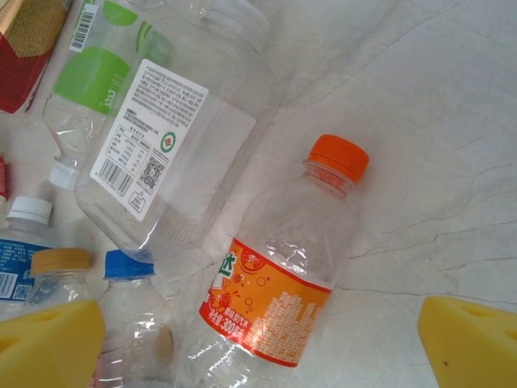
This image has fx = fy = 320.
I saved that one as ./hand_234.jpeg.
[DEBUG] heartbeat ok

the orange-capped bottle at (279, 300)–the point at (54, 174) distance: 201 mm.
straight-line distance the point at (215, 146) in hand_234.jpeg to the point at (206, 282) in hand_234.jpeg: 96 mm.
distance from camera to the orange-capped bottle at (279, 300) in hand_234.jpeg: 144 mm.
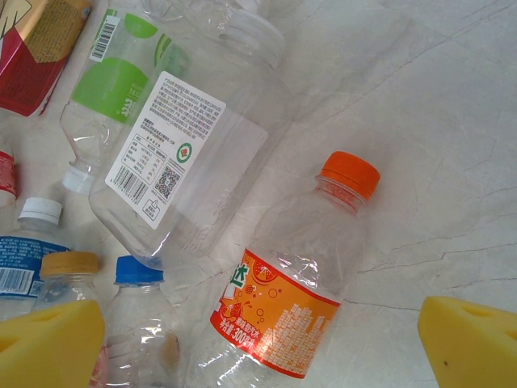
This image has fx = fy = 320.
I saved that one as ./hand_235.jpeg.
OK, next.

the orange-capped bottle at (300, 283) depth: 149 mm.
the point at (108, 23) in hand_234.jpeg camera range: 213 mm.
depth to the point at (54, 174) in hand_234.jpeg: 241 mm.
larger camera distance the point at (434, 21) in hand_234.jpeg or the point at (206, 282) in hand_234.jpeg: The point at (206, 282) in hand_234.jpeg.
